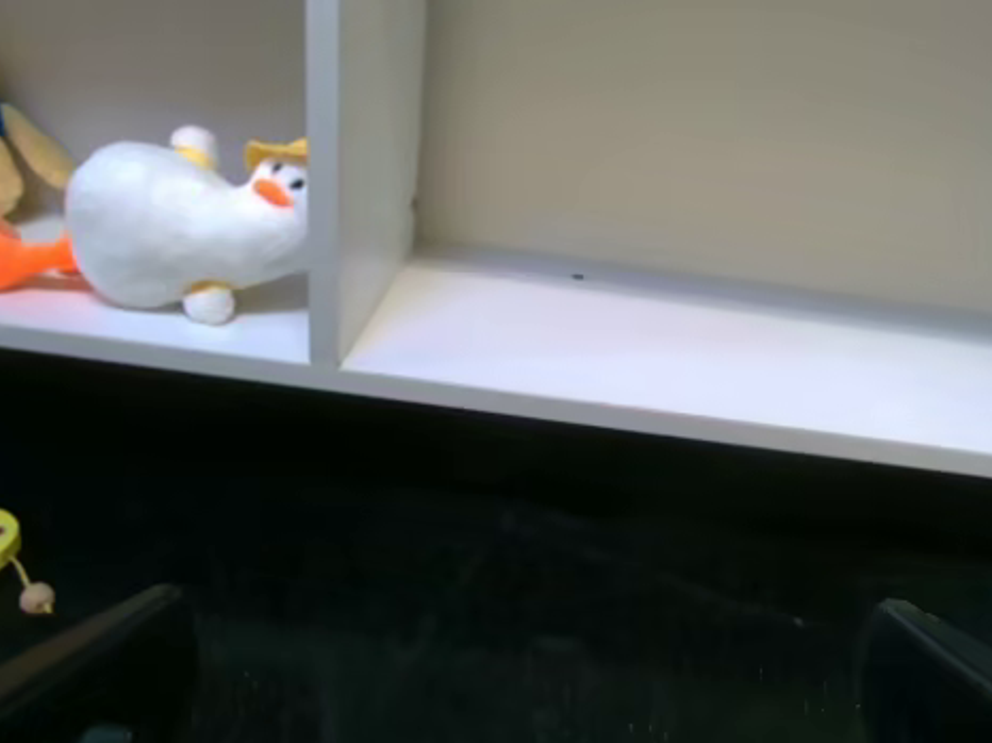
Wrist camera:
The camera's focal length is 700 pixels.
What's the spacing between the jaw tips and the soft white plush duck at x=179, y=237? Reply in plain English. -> It measures 279 millimetres.
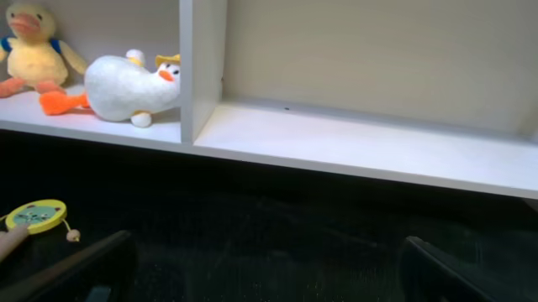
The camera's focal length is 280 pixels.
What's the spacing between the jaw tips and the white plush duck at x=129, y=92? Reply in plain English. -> It measures 279 millimetres.
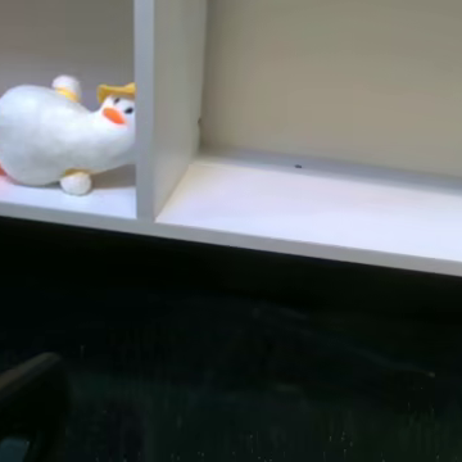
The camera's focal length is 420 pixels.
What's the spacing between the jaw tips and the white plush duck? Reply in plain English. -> It measures 278 millimetres.
